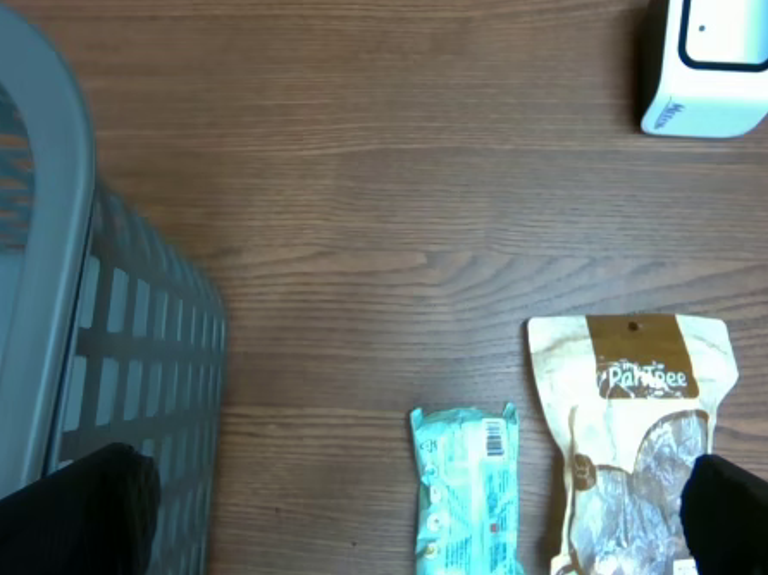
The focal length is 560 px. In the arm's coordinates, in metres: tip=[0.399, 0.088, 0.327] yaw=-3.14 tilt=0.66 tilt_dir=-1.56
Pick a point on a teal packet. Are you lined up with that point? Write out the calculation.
Teal packet: at (465, 439)
Where the gripper would land if lowered vertically: (415, 415)
Error right in the image ≈ 0.036 m
Error up in the image ≈ -0.016 m
Image right, in the arm's axes = (cos(yaw), sin(yaw)) = (cos(-3.14), sin(-3.14)) = (-1.000, -0.002)
Image up, in the arm's axes = (-sin(yaw), cos(yaw)) = (0.002, -1.000)
Move = error right × image right + error up × image up = 0.036 × (-1.000, -0.002) + (-0.016) × (0.002, -1.000) = (-0.036, 0.016) m
Goal = tip + move = (0.399, 0.088) + (-0.036, 0.016) = (0.363, 0.104) m
Distance to move = √((-0.036)² + 0.016²) = 0.039 m
Lined up (within 0.02 m)? 0.039 ≥ 0.02, so no
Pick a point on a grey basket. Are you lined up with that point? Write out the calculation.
Grey basket: at (43, 319)
Where the gripper would land if lowered vertically: (415, 415)
Error right in the image ≈ -0.087 m
Error up in the image ≈ 0.030 m
Image right, in the arm's axes = (cos(yaw), sin(yaw)) = (cos(-3.14), sin(-3.14)) = (-1.000, -0.002)
Image up, in the arm's axes = (-sin(yaw), cos(yaw)) = (0.002, -1.000)
Move = error right × image right + error up × image up = -0.087 × (-1.000, -0.002) + 0.030 × (0.002, -1.000) = (0.087, -0.030) m
Goal = tip + move = (0.399, 0.088) + (0.087, -0.030) = (0.486, 0.058) m
Distance to move = √(0.087² + (-0.030)²) = 0.092 m
Lined up (within 0.02 m)? 0.092 ≥ 0.02, so no
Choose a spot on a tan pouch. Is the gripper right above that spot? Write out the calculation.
Tan pouch: at (637, 372)
Where the gripper would land if lowered vertically: (415, 415)
Error right in the image ≈ 0.155 m
Error up in the image ≈ 0.031 m
Image right, in the arm's axes = (cos(yaw), sin(yaw)) = (cos(-3.14), sin(-3.14)) = (-1.000, -0.002)
Image up, in the arm's axes = (-sin(yaw), cos(yaw)) = (0.002, -1.000)
Move = error right × image right + error up × image up = 0.155 × (-1.000, -0.002) + 0.031 × (0.002, -1.000) = (-0.155, -0.031) m
Goal = tip + move = (0.399, 0.088) + (-0.155, -0.031) = (0.244, 0.057) m
Distance to move = √((-0.155)² + (-0.031)²) = 0.158 m
Lined up (within 0.02 m)? 0.158 ≥ 0.02, so no
